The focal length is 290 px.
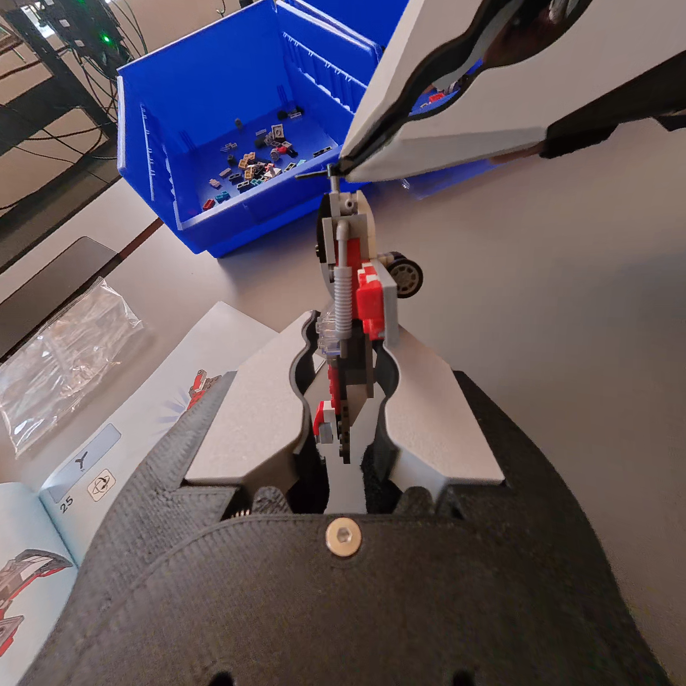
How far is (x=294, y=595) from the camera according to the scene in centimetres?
4.4

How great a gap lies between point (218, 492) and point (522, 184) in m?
0.322

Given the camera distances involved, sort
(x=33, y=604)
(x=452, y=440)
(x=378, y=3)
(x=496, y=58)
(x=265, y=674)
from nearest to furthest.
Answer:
(x=265, y=674), (x=452, y=440), (x=496, y=58), (x=33, y=604), (x=378, y=3)

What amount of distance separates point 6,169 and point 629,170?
2.470 m

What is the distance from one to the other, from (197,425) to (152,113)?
501 mm

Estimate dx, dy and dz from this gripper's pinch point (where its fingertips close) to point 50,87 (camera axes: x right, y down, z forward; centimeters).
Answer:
(-142.0, -122.7, 124.5)

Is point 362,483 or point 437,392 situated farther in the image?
point 362,483

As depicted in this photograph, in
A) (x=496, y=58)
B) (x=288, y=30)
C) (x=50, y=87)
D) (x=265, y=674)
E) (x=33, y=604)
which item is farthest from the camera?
(x=50, y=87)

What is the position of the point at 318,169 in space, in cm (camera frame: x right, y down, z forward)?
(-2.2, -15.3, 25.4)

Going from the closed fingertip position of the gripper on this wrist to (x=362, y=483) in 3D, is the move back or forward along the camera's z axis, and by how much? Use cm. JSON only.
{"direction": "forward", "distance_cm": 1.9}

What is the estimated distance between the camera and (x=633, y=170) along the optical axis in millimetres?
238

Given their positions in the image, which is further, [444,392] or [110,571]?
[444,392]

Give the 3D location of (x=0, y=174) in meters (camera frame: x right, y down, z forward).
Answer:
(-1.768, -0.872, 1.487)

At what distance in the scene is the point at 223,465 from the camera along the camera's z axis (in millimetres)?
66

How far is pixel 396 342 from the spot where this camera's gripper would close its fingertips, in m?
0.059

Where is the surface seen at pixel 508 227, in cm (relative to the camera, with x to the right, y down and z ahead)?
(13.7, -9.6, 23.8)

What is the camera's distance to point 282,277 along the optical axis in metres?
0.268

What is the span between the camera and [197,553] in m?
0.048

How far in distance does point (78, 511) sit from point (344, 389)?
21.8 centimetres

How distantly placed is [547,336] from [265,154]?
38.8cm

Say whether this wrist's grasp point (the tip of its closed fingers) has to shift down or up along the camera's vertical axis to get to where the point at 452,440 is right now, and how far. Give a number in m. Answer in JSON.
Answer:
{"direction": "down", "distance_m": 0.040}

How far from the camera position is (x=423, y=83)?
0.307 ft

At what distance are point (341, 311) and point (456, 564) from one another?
0.080m

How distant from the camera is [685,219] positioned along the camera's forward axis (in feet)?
0.678

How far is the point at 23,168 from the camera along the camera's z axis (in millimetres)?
1530

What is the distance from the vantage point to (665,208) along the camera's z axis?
21.5cm
